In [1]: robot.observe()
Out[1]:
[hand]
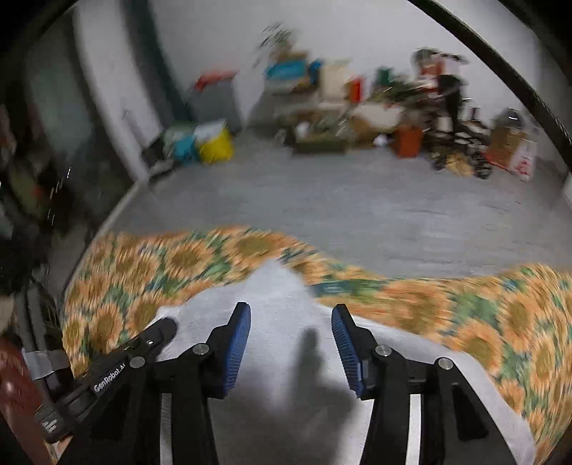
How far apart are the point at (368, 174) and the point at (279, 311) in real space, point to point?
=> 1.59 meters
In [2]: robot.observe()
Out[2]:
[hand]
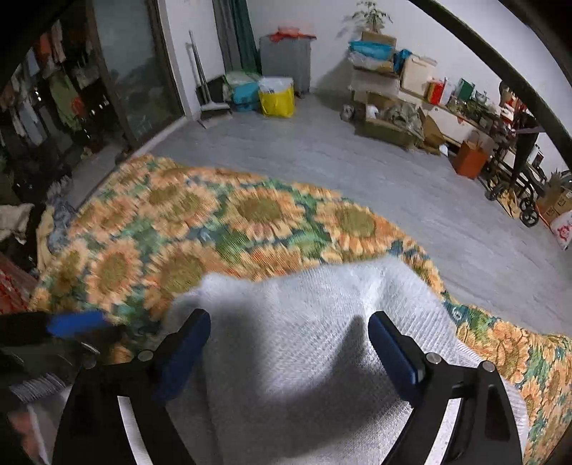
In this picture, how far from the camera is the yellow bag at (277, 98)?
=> 1.55 meters
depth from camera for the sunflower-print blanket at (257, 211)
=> 0.22 meters
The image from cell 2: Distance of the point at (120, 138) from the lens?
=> 1.51 meters
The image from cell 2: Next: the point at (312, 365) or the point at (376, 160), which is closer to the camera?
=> the point at (312, 365)
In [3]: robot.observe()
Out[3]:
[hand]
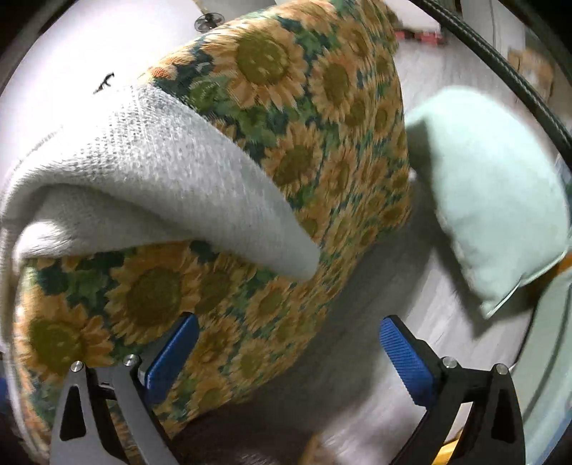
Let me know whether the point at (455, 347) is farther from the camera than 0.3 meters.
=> yes
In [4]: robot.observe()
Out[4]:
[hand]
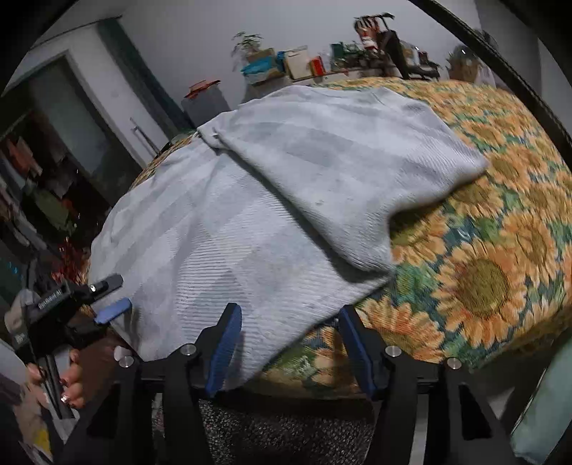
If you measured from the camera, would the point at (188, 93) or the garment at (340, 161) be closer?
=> the garment at (340, 161)
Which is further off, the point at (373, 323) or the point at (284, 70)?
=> the point at (284, 70)
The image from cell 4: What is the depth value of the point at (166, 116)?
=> 2.13 meters
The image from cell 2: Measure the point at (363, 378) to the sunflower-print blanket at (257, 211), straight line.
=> 0.18 meters
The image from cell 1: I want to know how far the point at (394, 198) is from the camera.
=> 1.33 meters
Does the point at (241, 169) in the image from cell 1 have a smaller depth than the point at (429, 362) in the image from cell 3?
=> no
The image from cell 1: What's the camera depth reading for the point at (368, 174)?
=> 1.52 meters
